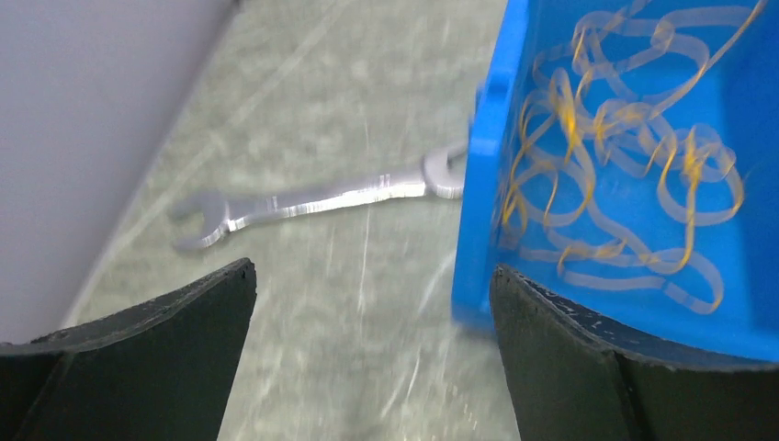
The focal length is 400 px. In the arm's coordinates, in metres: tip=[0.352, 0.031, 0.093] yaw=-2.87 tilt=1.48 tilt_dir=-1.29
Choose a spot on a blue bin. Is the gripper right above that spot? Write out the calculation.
Blue bin: pixel (731, 101)
Going straight down, the gripper lands at: (401, 338)
Gap right in the picture ≈ 0.217 m
Gap up in the picture ≈ 0.137 m
Picture right, in the arm's axes = (cos(yaw), sin(yaw)) = (cos(-2.87), sin(-2.87)) = (-0.963, -0.268)
Picture up, in the arm's axes = (-sin(yaw), cos(yaw)) = (0.268, -0.963)
Move = gap right × picture right + gap up × picture up = 0.217 × (-0.963, -0.268) + 0.137 × (0.268, -0.963) = (-0.172, -0.190) m
New position = tip + move = (0.352, 0.031) + (-0.172, -0.190) = (0.180, -0.159) m
Distance to move = √((-0.172)² + (-0.190)²) = 0.256 m
Lined up (within 0.02 m)? 0.256 ≥ 0.02, so no
